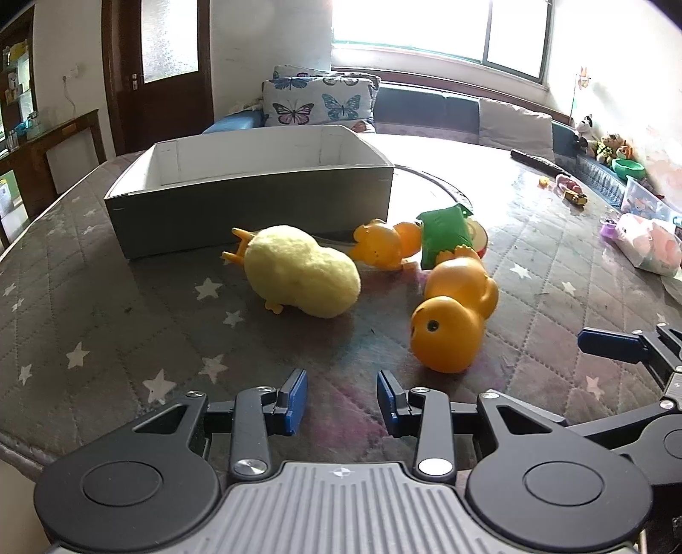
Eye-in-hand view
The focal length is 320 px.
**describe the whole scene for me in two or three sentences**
black gripper fingers with blue tips reach over a surface covered in grey quilted fabric with white stars, with a fuzzy yellow toy, shiny orange toys and something green on it. an open box with dark sides and a white inside sits behind them. in the background there's a blue sofa with a butterfly cushion, a bright window, a dark wooden door and some stuffed toys off to the right.

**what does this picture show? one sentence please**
a robot gripper faces a table with a grey quilted star-patterned cover, where a fuzzy yellow toy, some orange toys and an open box are lying.

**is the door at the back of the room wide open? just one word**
no

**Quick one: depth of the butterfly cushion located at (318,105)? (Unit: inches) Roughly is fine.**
57in.

